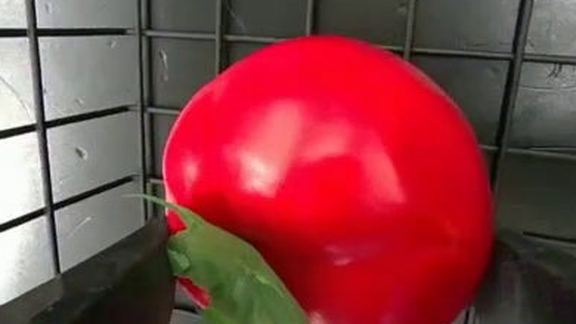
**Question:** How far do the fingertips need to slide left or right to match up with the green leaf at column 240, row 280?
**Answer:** 1.6 centimeters left

